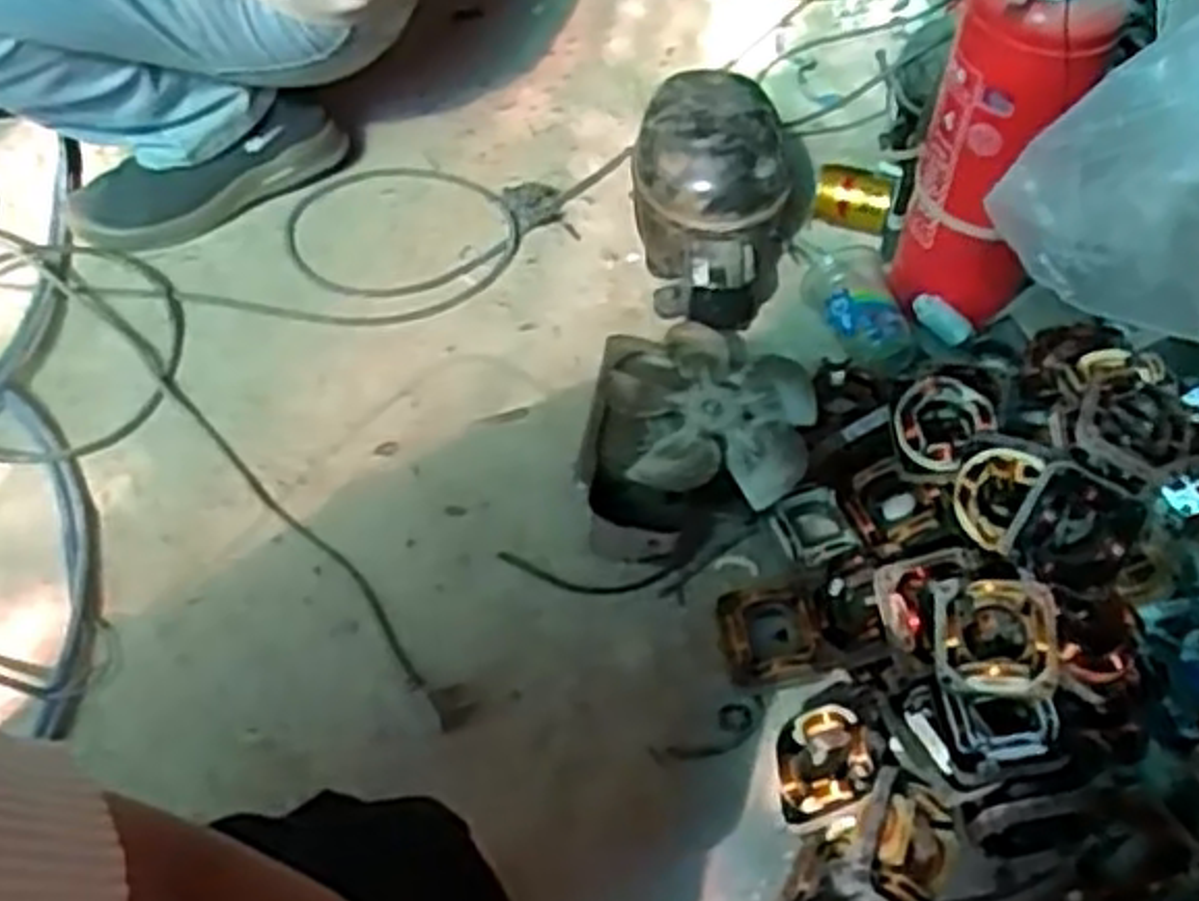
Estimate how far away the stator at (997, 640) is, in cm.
82.7
